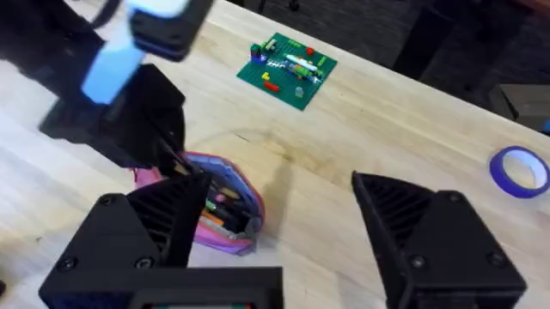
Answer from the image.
Say how much deeper the spot at pixel (x=321, y=279) sits than the spot at pixel (x=41, y=14). Measure in centimetres.
Something like 28.0 cm.
Tell me how far into the scene the spot at pixel (x=384, y=50) sits, measured from the camera. Measure in centimetres.
It's roughly 198.7 cm from the lens.
What distance separates the spot at pixel (x=33, y=258) from the camera, in centimetres?
46.9 cm, roughly.
From where this photo was taken, how far away is the spot at pixel (x=241, y=44), in centimetres?
Maybe 70.7 cm.
Give me the range from the camera to the spot at pixel (x=390, y=124). Measure in centimetres.
It's 62.6 cm away.
Checking: how far is the spot at pixel (x=129, y=71) from my camera right now, in centimetres?
About 19.6 cm.
